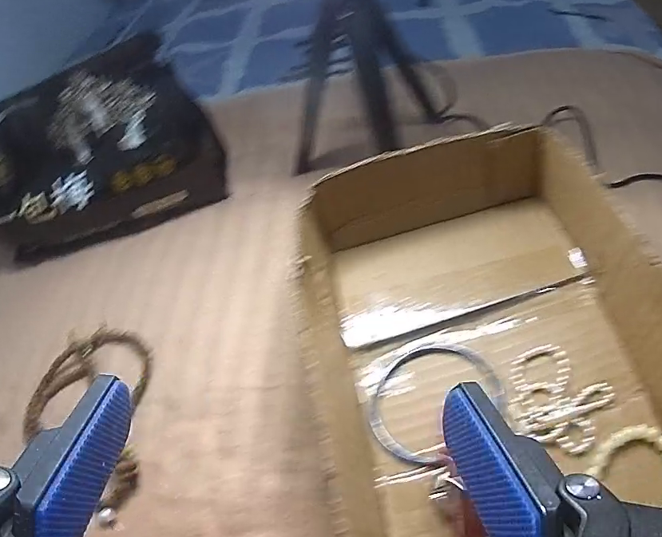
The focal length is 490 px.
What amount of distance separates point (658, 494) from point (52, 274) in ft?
1.575

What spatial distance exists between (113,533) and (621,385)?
301 mm

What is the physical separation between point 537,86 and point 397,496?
0.372m

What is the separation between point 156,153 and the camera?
1.177 ft

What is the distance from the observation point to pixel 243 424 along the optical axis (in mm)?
274

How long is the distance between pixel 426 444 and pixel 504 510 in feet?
0.544

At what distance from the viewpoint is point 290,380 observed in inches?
11.29

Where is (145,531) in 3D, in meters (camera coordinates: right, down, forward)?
(-0.103, 0.154, 0.240)

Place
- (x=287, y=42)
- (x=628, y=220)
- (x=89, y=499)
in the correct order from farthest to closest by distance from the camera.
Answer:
(x=287, y=42), (x=628, y=220), (x=89, y=499)

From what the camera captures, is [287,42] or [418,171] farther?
[287,42]

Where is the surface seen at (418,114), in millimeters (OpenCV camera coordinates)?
(80, -136, 420)

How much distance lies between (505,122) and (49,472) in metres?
0.405

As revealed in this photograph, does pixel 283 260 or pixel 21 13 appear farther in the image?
pixel 21 13

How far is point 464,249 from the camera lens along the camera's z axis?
31.1 cm

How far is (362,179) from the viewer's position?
299 millimetres

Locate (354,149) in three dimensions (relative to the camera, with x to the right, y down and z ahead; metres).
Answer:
(0.021, -0.100, 0.406)

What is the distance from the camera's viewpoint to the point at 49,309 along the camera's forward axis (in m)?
0.369

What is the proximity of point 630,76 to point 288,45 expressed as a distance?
1.363 feet

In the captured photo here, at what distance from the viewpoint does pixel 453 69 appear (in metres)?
0.451

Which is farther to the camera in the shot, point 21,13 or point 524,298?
point 21,13

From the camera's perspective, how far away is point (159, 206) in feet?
1.273

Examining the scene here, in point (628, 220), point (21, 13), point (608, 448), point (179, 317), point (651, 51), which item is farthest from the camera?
point (21, 13)

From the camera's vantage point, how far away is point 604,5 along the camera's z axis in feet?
1.666
